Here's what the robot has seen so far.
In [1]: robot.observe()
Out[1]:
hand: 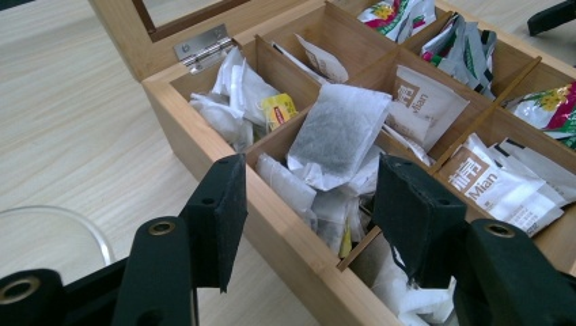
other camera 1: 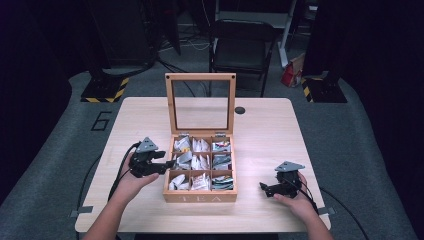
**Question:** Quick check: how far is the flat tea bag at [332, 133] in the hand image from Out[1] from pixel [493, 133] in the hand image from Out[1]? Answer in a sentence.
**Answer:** The segment joining the flat tea bag at [332, 133] in the hand image from Out[1] and pixel [493, 133] in the hand image from Out[1] has a length of 11.0 cm.

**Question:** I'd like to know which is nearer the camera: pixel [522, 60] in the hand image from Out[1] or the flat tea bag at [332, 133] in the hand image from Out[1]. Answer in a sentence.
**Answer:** Of the flat tea bag at [332, 133] in the hand image from Out[1] and pixel [522, 60] in the hand image from Out[1], the one nearer the lens is the flat tea bag at [332, 133] in the hand image from Out[1].

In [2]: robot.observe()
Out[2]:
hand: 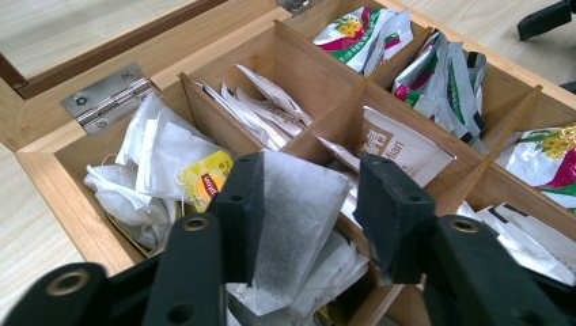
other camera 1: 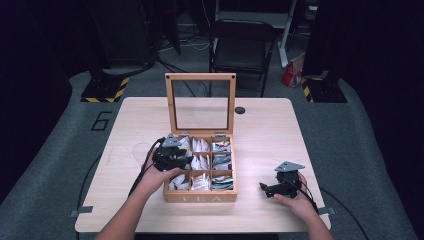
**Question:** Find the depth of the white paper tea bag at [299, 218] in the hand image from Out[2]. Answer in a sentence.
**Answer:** Looking through the camera, the white paper tea bag at [299, 218] in the hand image from Out[2] is about 10.4 cm away.

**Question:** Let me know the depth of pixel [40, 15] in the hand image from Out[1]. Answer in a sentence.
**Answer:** Pixel [40, 15] in the hand image from Out[1] has a depth from the camera of 32.3 cm.

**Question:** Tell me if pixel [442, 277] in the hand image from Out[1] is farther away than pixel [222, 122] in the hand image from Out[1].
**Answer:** no

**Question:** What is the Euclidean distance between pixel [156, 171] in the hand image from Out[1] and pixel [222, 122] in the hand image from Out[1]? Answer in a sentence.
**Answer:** Measured in 3D, the distance from pixel [156, 171] in the hand image from Out[1] to pixel [222, 122] in the hand image from Out[1] is 9.5 cm.

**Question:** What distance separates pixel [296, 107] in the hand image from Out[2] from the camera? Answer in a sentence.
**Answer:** In camera coordinates, pixel [296, 107] in the hand image from Out[2] has a depth of 16.5 cm.

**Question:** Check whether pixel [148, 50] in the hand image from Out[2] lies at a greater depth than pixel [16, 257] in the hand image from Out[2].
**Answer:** no

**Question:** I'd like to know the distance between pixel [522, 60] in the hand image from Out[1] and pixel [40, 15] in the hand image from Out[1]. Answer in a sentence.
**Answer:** Measured in 3D, the distance from pixel [522, 60] in the hand image from Out[1] to pixel [40, 15] in the hand image from Out[1] is 46.5 cm.

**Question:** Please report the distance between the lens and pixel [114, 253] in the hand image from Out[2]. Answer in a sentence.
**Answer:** Seen from the camera, pixel [114, 253] in the hand image from Out[2] lies at a depth of 10.7 cm.

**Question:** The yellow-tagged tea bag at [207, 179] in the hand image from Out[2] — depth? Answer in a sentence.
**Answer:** The photo places the yellow-tagged tea bag at [207, 179] in the hand image from Out[2] at a depth of 13.8 cm.

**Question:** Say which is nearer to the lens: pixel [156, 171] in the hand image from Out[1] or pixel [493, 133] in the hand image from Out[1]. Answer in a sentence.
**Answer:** From the camera's viewpoint, the closer of pixel [156, 171] in the hand image from Out[1] and pixel [493, 133] in the hand image from Out[1] is pixel [493, 133] in the hand image from Out[1].

